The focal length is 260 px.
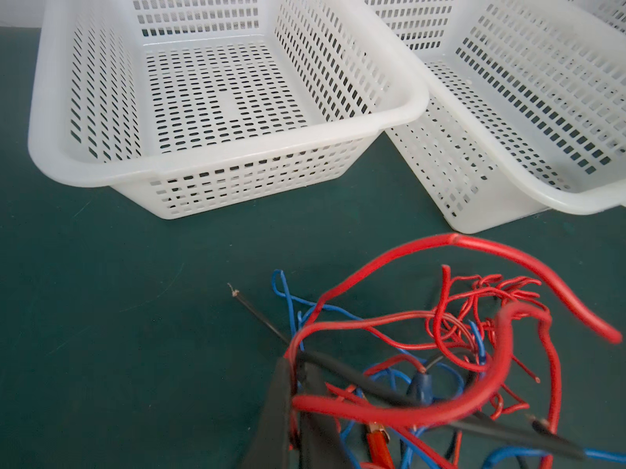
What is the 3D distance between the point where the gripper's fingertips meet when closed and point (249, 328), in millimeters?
119

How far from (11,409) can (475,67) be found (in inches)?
24.07

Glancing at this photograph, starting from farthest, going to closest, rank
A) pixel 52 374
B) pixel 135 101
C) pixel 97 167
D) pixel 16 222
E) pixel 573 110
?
1. pixel 573 110
2. pixel 135 101
3. pixel 16 222
4. pixel 52 374
5. pixel 97 167

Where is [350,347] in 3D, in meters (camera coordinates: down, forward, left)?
(0.082, 0.212, -0.028)

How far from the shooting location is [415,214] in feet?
0.927

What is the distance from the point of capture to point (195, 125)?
0.942 feet

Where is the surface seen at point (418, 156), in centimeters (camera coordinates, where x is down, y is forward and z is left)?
(-7.6, 28.0, -10.7)

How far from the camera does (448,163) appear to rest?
241 millimetres

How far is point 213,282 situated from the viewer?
0.708 feet

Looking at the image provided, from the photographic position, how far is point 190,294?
208 mm

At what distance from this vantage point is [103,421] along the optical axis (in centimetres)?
16.3

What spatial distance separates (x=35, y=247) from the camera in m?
0.202

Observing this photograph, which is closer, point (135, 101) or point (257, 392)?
point (257, 392)

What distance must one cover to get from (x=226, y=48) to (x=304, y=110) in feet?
0.531

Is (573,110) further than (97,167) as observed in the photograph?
Yes

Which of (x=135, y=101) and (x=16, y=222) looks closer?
(x=16, y=222)

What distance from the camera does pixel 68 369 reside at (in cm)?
17.1

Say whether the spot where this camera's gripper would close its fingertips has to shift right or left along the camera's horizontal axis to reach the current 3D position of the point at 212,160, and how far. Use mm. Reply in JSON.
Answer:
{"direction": "left", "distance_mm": 48}

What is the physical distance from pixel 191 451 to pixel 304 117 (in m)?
0.313

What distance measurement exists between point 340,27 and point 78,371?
0.358m

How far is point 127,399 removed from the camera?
170 millimetres

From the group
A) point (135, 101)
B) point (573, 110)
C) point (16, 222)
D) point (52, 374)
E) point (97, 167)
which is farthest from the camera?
point (573, 110)

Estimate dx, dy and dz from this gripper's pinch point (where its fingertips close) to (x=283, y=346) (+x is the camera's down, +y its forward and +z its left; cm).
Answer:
(3.2, 10.8, 1.5)

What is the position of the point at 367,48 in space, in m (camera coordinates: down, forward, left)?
(-0.159, 0.240, -0.049)

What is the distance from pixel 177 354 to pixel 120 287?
0.234ft

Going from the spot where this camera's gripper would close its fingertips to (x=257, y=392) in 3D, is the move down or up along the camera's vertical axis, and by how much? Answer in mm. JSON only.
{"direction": "down", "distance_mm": 56}
